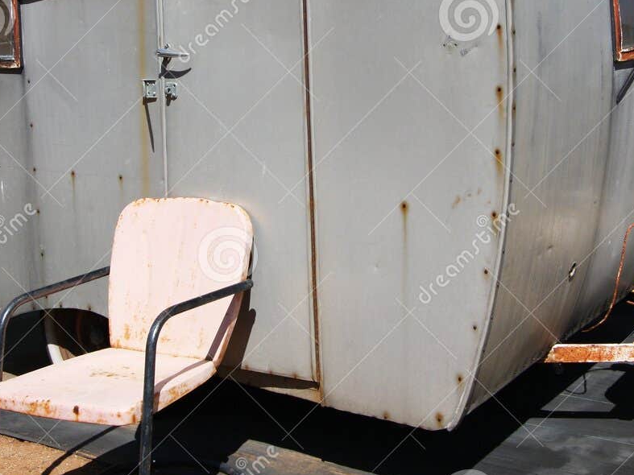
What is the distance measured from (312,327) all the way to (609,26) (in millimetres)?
1894

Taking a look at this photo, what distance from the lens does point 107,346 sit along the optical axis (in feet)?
19.1

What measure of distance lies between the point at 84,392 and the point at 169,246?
0.80 m

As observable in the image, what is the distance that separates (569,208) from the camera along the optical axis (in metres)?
4.24

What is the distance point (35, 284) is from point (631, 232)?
317 cm

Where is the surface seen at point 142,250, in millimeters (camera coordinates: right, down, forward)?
(-806, 58, 4640)

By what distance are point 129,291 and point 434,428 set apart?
1.60 m

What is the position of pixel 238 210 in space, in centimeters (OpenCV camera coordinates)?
(-35, -12, 441)

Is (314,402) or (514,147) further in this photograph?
(314,402)

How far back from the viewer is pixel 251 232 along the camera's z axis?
14.4 ft

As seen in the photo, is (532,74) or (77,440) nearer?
(532,74)

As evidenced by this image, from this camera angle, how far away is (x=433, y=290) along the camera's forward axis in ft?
12.8

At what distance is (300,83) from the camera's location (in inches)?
164

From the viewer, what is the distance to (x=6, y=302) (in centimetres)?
553

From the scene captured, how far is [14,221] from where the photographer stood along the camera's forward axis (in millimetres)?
5399

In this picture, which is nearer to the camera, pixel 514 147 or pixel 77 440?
pixel 514 147

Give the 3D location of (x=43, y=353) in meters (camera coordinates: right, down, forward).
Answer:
(-1.82, 0.76, 6.73)

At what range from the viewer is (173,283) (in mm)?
4546

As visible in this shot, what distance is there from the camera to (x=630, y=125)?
15.5 ft

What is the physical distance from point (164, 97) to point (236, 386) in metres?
1.94

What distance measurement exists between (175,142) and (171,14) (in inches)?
23.5
